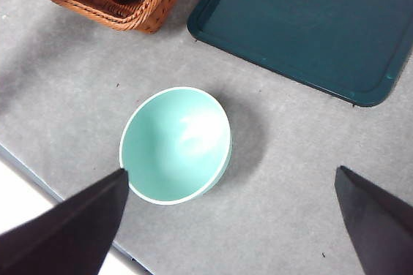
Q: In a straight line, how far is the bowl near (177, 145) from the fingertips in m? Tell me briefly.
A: The gap from the gripper tips to the bowl near (177, 145) is around 0.275 m.
